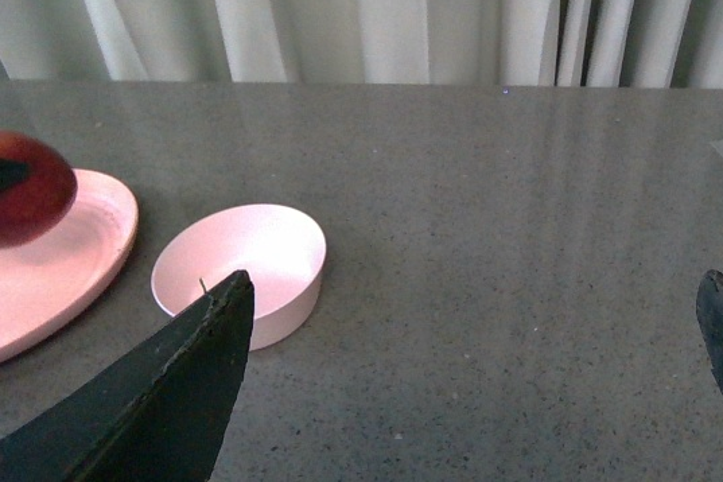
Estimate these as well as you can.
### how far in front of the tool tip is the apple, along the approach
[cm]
26.2

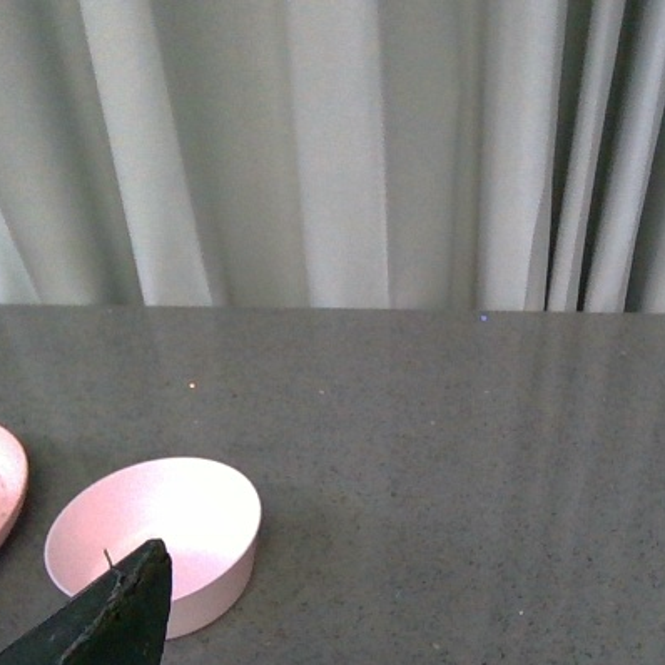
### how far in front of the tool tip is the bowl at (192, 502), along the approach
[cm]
27.1

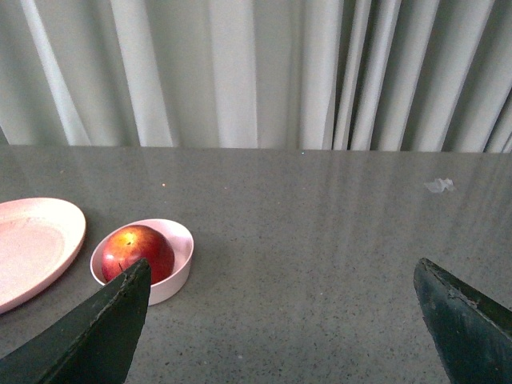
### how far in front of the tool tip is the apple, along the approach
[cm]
20.5

